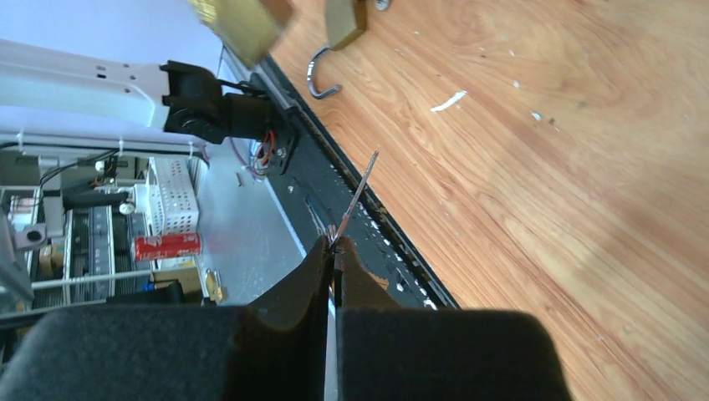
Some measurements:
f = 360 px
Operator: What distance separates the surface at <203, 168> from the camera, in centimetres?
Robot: Around 88.0 cm
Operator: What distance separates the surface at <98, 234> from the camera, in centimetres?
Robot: Around 412.3 cm
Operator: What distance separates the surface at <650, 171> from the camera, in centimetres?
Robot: Around 17.4 cm
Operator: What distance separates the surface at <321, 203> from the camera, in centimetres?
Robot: Around 42.8 cm
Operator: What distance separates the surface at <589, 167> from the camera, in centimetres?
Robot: Around 19.7 cm
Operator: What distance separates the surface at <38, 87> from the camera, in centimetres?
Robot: Around 35.8 cm
